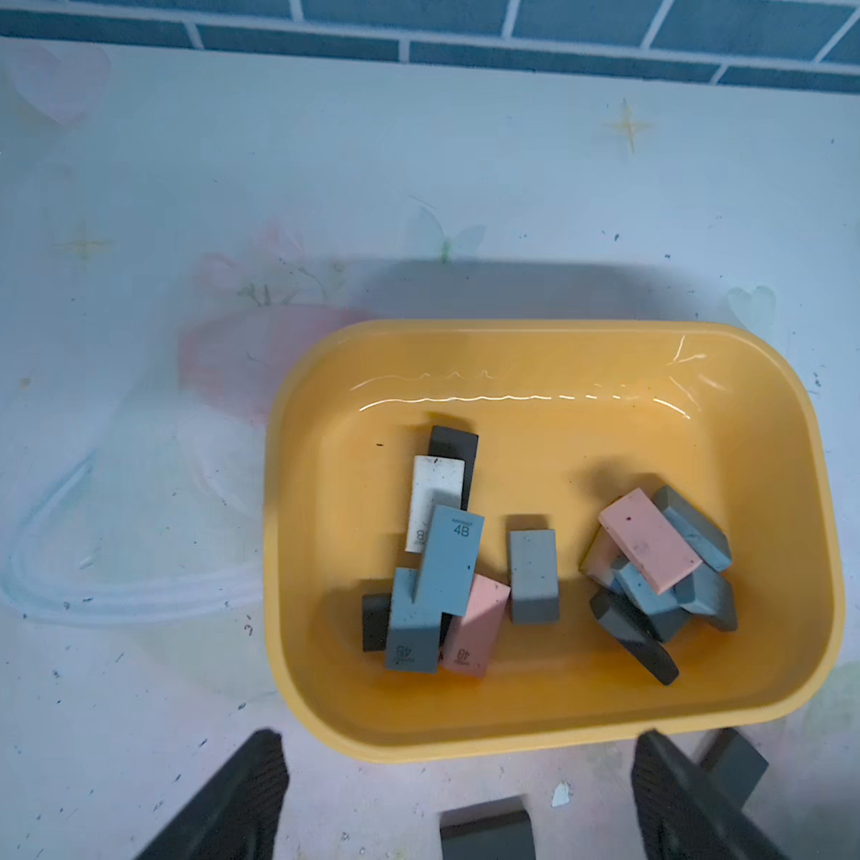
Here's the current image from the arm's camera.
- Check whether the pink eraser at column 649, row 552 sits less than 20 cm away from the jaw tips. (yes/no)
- yes
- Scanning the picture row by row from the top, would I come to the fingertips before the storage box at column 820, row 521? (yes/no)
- No.
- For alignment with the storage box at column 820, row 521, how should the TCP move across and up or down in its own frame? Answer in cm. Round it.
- Aligning the claw with the storage box at column 820, row 521 in the gripper frame takes 16 cm right and 4 cm down.
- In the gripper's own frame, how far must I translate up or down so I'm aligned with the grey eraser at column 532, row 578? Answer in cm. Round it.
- The TCP, moving up or down in gripper coordinates to center on the grey eraser at column 532, row 578, needs to go 8 cm down.
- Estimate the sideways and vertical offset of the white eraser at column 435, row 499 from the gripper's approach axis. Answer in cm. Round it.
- It's 1 cm left and 4 cm down in the gripper's frame.
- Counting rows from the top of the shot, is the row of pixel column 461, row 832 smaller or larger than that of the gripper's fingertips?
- The row number is larger for pixel column 461, row 832.
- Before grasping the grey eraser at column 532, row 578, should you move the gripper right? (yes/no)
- yes
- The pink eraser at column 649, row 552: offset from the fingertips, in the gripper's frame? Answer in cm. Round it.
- Using the gripper's own axes, the move from the fingertips to the pink eraser at column 649, row 552 is 9 cm right, 6 cm down and 12 cm forward.
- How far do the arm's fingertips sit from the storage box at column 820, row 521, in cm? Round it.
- Around 20 cm to the storage box.
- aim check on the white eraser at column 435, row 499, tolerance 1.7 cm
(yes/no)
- no
